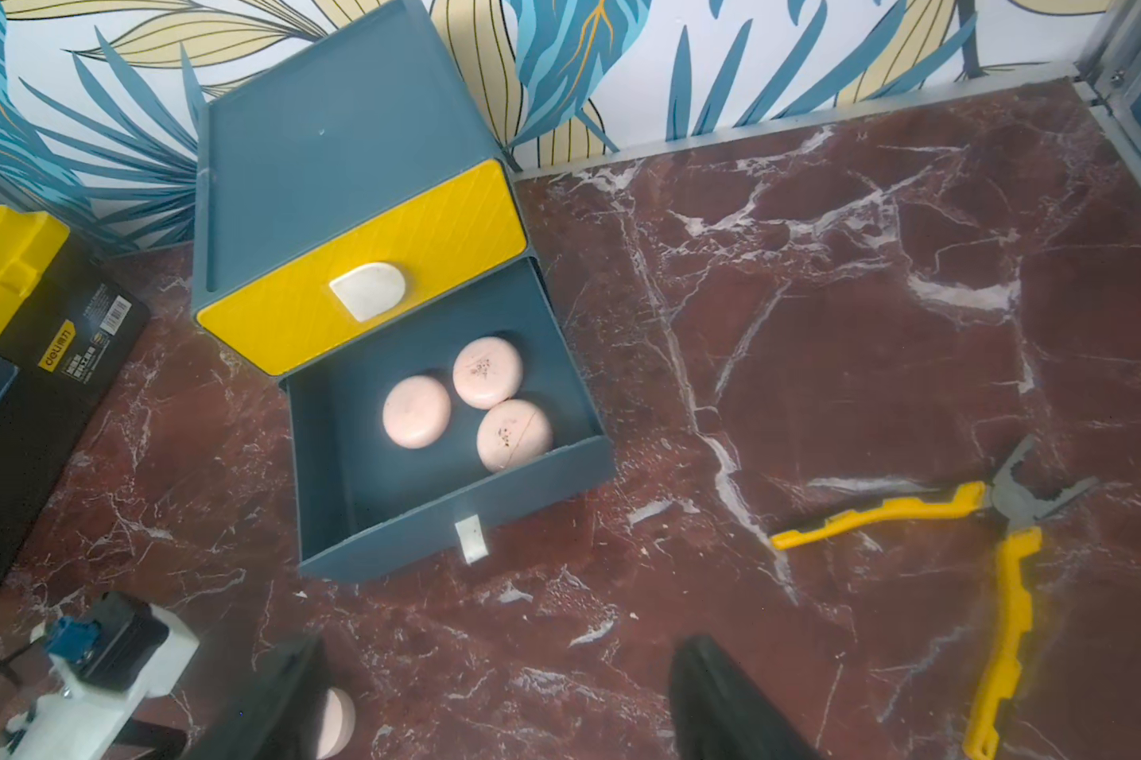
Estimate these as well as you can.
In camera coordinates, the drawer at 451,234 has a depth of 0.305 m.
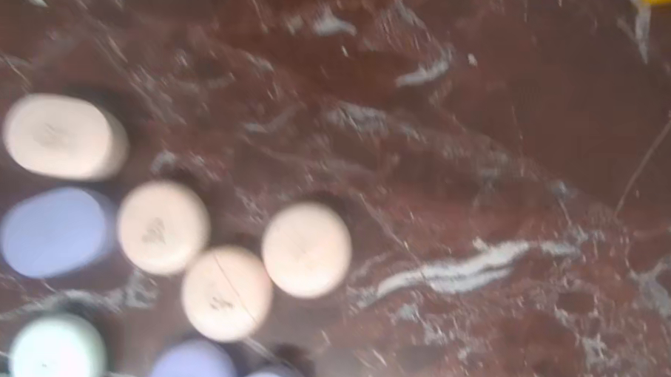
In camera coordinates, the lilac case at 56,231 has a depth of 0.272 m.
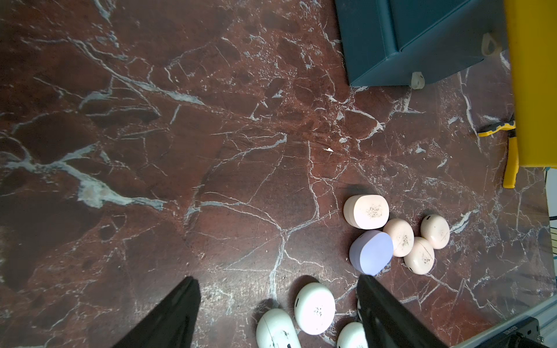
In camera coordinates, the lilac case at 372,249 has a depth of 0.244 m.
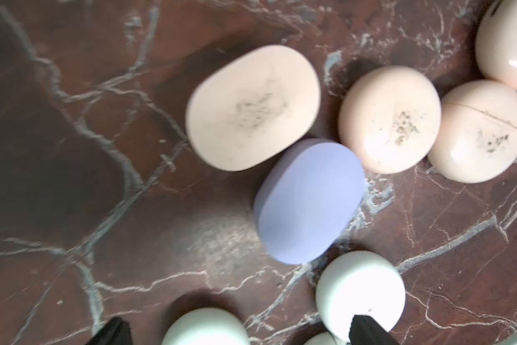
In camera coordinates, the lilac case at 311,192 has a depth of 0.129 m.
